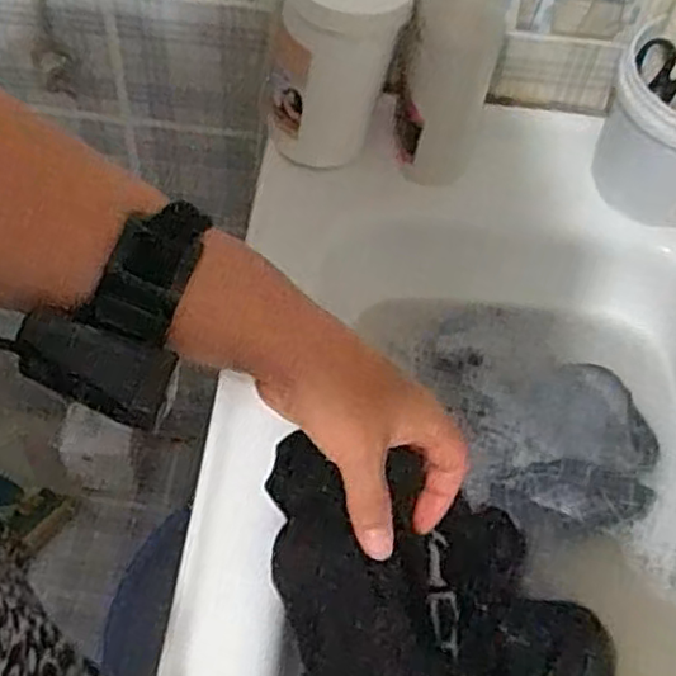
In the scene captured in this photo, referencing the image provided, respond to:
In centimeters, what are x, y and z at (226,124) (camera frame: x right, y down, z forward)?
(-11.1, -21.2, 81.1)

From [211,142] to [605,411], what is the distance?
1.492 ft

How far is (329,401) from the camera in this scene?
1.256ft

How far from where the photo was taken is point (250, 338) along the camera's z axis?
370 millimetres

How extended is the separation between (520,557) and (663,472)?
5.11 inches

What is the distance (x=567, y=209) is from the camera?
70.3cm

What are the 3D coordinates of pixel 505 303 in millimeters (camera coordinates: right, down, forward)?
(148, -31, 743)

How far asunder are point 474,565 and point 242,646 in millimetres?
196

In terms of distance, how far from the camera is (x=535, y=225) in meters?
0.701

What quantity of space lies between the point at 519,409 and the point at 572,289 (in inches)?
4.64

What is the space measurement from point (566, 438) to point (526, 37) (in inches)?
13.06

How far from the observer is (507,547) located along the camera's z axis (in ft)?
2.054

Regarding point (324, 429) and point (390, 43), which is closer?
point (324, 429)

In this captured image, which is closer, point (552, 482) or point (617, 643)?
point (617, 643)

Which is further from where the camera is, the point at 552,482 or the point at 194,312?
the point at 552,482

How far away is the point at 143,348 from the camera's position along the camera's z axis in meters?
0.361

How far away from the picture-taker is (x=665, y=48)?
58.9 centimetres

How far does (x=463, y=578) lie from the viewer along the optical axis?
60.1 cm

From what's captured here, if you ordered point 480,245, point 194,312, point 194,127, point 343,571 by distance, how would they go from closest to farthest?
point 194,312 → point 343,571 → point 480,245 → point 194,127

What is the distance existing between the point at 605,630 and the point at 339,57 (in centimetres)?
44.7

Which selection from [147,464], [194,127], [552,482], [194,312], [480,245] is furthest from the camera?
[147,464]

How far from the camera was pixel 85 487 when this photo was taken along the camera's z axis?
4.327 feet

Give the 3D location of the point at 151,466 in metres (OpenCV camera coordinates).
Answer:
(-0.302, 0.207, 1.332)
